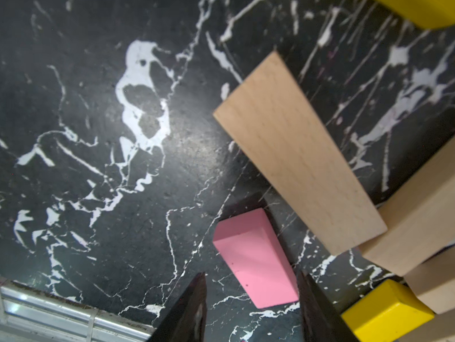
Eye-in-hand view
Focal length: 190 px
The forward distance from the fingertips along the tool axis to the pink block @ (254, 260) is 1.0 cm.
